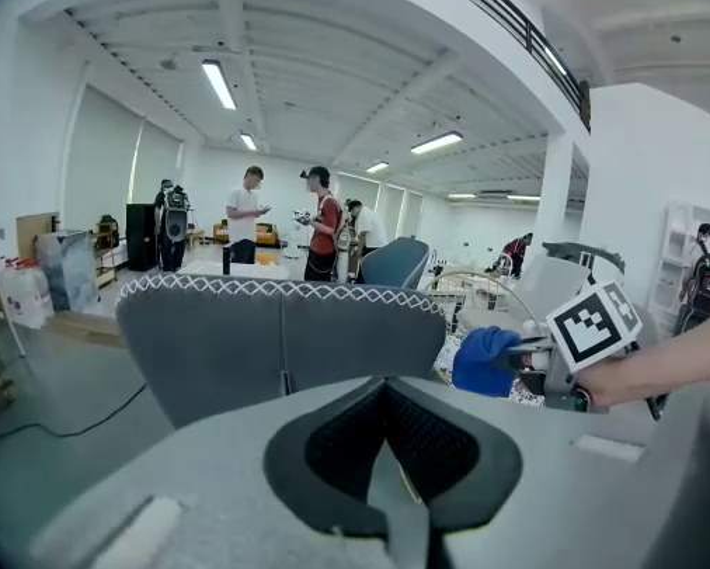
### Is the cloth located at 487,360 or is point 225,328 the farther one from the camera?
The cloth located at 487,360.

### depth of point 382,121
Approx. 268.0 centimetres.

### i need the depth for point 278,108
Approx. 296.4 centimetres.

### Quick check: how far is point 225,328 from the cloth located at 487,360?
Approx. 29.0 centimetres.

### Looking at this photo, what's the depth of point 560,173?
Approx. 150.7 centimetres.

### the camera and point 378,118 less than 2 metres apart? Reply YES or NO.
NO.

